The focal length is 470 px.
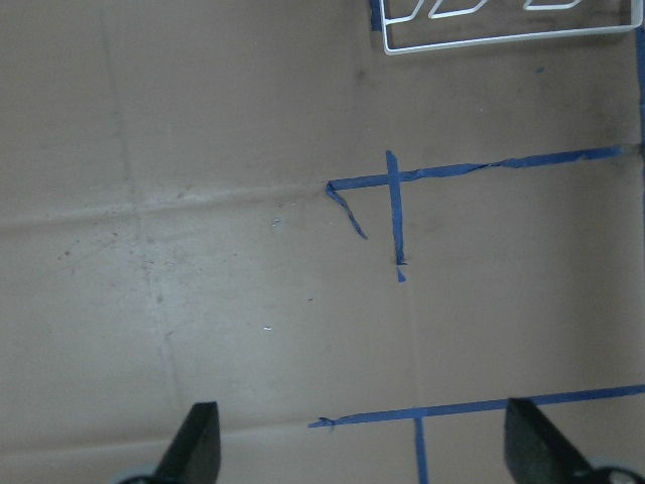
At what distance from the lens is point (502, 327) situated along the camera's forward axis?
1.533 ft

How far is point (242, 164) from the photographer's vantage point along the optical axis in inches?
17.79

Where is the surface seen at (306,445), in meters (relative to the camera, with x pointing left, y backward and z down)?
(0.019, -0.492, 0.213)

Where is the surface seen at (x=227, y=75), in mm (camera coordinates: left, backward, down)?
(91, -440, -157)

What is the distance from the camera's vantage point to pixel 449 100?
0.438 m

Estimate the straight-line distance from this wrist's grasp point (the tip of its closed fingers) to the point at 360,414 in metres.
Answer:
0.348

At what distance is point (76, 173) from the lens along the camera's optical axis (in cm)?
45.7

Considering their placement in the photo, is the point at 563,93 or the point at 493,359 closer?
the point at 563,93

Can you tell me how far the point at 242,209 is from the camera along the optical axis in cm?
45.8

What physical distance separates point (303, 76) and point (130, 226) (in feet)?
0.732

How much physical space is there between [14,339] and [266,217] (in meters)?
0.294

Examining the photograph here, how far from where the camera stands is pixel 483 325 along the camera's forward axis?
1.534 ft

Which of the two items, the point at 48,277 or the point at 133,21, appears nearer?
the point at 133,21

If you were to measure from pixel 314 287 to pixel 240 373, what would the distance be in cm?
11.9

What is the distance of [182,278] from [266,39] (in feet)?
0.799

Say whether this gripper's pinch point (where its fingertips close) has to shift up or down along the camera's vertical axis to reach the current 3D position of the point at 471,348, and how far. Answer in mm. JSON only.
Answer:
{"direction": "down", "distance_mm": 49}

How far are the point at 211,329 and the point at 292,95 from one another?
0.802ft

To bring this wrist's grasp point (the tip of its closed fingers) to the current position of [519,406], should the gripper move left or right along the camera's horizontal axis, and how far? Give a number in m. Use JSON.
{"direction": "right", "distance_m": 0.045}

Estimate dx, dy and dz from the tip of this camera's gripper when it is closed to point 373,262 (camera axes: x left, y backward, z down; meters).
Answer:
(-0.036, -0.301, -0.037)

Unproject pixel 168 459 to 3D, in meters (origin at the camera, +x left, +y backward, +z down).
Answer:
(0.038, -0.113, 0.052)

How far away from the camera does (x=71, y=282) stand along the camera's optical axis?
473 mm

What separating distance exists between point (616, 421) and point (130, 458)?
510mm

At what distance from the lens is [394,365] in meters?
0.476

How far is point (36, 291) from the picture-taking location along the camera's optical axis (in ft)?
1.560
